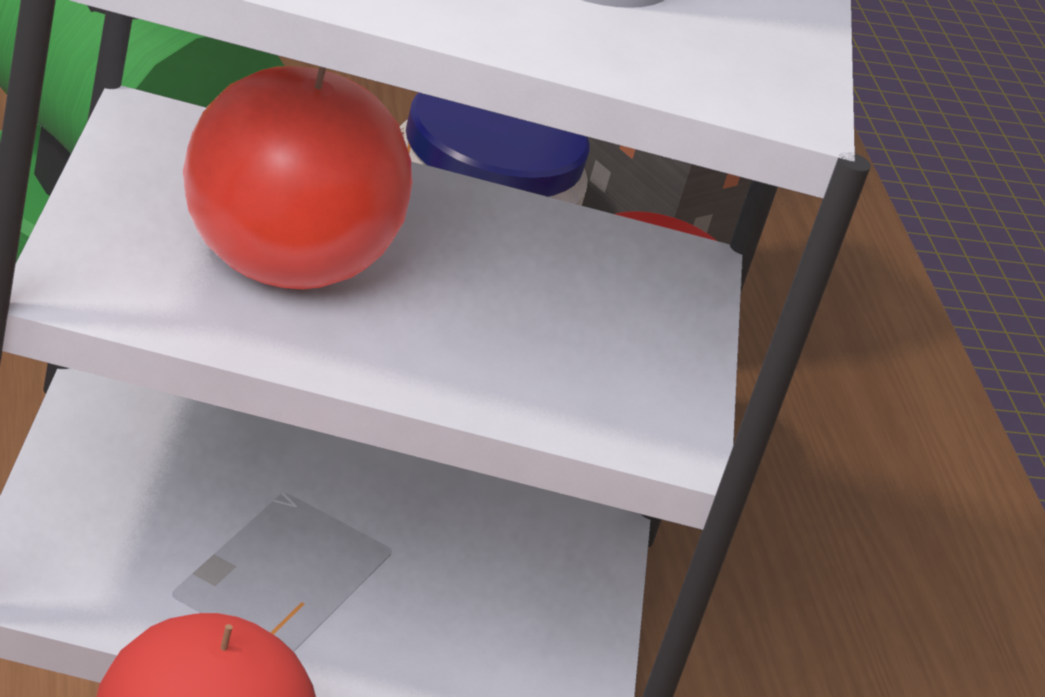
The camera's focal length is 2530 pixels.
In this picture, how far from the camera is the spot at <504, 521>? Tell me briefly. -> That's 107.1 cm.
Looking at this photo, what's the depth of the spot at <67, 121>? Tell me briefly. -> 110.7 cm.
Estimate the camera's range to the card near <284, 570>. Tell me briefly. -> It's about 101.0 cm away.
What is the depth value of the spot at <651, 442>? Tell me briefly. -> It's roughly 89.7 cm from the lens.
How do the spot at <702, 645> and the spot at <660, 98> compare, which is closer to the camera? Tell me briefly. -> The spot at <660, 98> is in front.
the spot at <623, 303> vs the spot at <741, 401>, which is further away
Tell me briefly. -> The spot at <741, 401> lies farther out.
